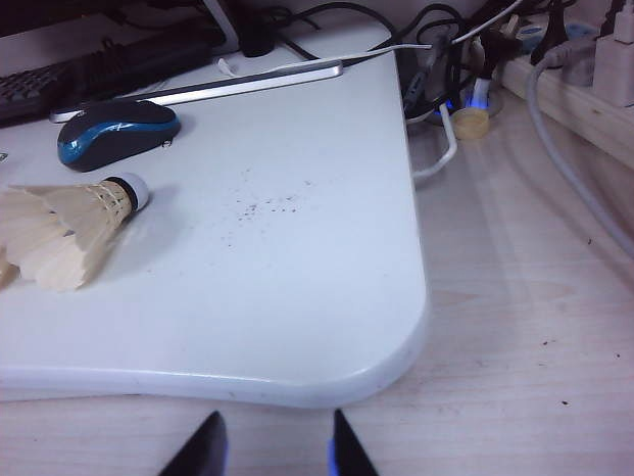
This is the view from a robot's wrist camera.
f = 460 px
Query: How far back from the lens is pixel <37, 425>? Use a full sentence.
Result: Pixel <37, 425> is at a depth of 0.269 m.
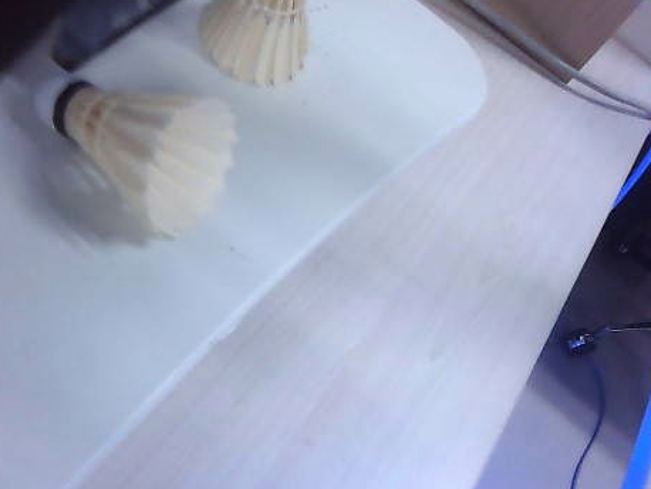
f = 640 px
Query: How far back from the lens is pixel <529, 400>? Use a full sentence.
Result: Pixel <529, 400> is at a depth of 1.289 m.
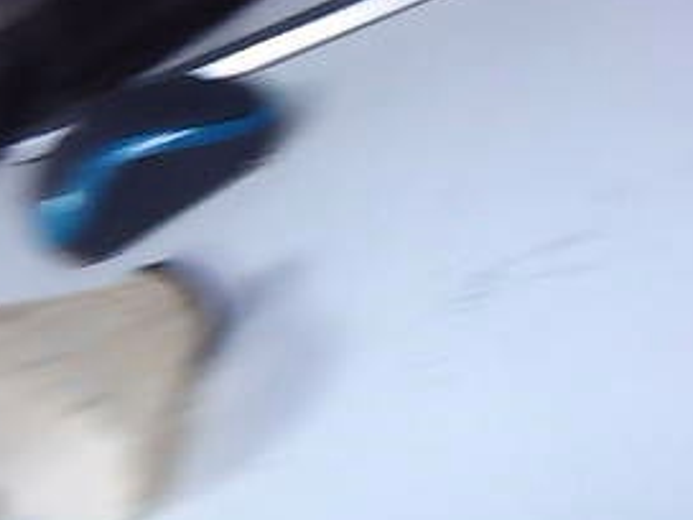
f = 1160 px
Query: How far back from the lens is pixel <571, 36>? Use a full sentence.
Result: Pixel <571, 36> is at a depth of 0.360 m.
